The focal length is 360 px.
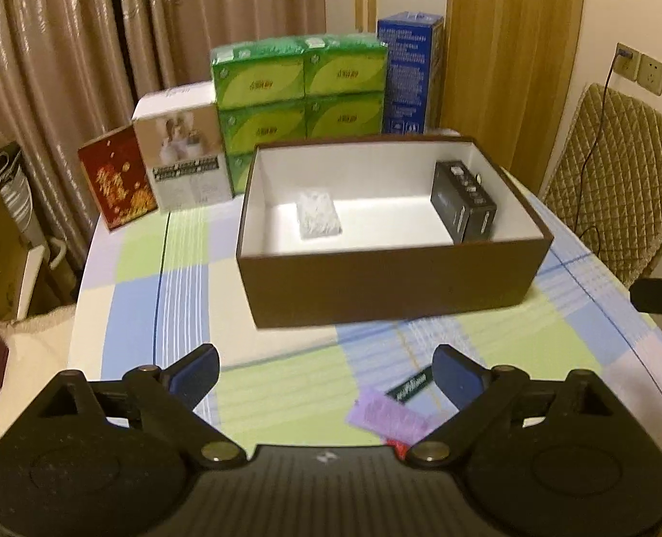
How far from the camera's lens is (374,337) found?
0.407 meters

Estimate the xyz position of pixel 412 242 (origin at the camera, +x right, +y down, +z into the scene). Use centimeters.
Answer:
(11.9, -3.9, 51.6)

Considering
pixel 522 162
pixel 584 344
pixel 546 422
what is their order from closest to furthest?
pixel 546 422, pixel 584 344, pixel 522 162

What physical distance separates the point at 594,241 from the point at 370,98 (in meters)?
0.783

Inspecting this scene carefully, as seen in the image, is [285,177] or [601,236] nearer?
[285,177]

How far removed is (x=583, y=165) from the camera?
2.657 feet

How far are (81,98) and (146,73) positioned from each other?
0.320 meters

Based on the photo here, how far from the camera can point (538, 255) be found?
1.178 ft

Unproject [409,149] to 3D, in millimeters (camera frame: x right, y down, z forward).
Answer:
(121, -181, 520)

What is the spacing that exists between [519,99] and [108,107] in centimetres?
146.0

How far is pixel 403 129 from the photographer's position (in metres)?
0.598

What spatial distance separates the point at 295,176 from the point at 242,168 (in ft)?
0.320

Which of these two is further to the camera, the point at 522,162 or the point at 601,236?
the point at 522,162

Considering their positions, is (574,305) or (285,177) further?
(285,177)

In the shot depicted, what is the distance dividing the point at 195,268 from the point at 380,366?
28.5cm

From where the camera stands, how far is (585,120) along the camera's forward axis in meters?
0.757

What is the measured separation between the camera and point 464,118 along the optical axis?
31.24 inches

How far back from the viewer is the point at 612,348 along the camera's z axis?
0.366m

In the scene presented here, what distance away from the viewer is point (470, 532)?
41 millimetres

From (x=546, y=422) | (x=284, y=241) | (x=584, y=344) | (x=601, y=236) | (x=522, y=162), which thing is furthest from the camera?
(x=522, y=162)

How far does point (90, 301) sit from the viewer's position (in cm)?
43.3

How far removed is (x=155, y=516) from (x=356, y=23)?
1243 millimetres

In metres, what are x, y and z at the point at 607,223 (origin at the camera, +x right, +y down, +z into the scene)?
(0.770, -0.121, 0.775)
